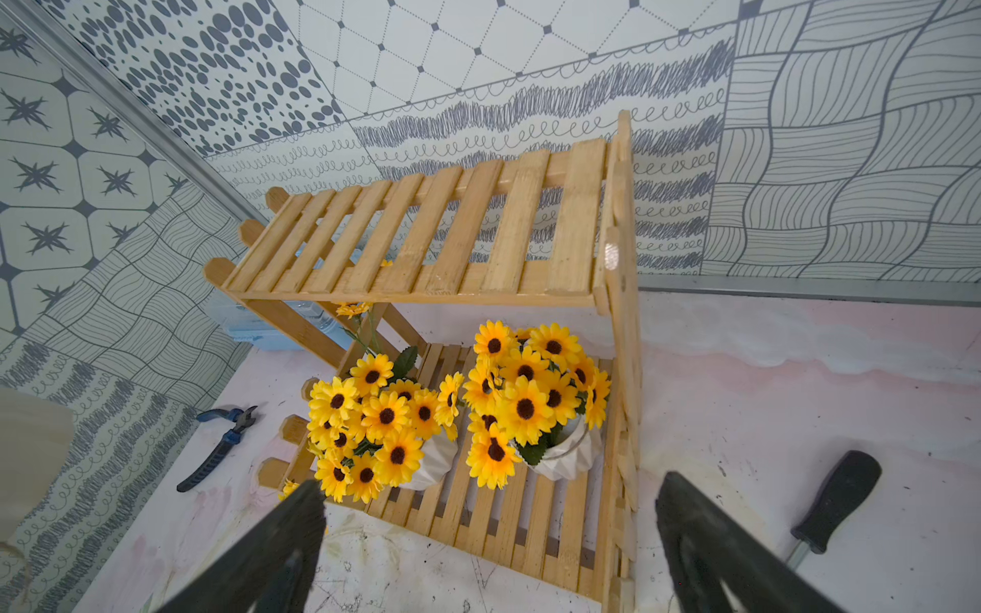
Q1. The screwdriver at 834,504: lateral and vertical shift needed to align the TCP?
a: left: 27cm, up: 17cm
b: right: 27cm, down: 17cm
c: left: 27cm, down: 17cm
d: right: 27cm, up: 17cm
A1. b

Q2. Would moving the gripper 16cm in its pointing direction leave it still before the screwdriver at 834,504?
a: Yes
b: No
A2. b

